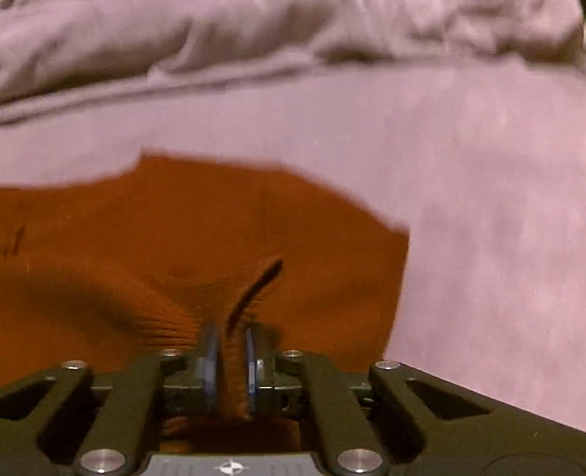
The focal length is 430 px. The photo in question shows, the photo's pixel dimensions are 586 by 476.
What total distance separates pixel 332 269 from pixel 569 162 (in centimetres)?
26.0

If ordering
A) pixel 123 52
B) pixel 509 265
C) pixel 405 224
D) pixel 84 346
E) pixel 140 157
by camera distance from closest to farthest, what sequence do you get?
pixel 84 346
pixel 509 265
pixel 405 224
pixel 140 157
pixel 123 52

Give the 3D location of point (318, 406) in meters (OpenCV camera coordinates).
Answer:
(0.005, 0.030, 0.075)

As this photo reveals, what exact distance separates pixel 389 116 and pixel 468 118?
0.255ft

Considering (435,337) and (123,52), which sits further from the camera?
(123,52)

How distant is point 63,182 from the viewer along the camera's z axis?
32.5cm

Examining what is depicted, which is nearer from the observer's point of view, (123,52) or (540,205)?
(540,205)

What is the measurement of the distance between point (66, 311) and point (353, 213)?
6.69 inches

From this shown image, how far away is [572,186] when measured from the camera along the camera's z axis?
0.30 meters

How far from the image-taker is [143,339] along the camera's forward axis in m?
0.17

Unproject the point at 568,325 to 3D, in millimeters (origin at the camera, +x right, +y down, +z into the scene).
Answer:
(160, 50, 210)

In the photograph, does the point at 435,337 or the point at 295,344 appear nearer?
the point at 295,344

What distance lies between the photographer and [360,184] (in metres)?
0.31

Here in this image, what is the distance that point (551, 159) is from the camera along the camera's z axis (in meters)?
0.33

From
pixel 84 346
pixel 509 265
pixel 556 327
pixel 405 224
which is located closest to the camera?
pixel 84 346

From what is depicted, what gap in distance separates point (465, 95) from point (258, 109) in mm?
215

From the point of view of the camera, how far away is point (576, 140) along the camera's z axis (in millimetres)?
355

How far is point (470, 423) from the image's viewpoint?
66 mm

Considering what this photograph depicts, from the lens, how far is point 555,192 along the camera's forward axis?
0.977 feet

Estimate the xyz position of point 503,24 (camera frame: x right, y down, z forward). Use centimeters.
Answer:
(29.4, -28.0, 48.5)

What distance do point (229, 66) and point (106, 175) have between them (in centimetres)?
21.6

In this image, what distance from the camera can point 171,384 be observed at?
0.09m

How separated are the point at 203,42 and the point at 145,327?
1.194 ft
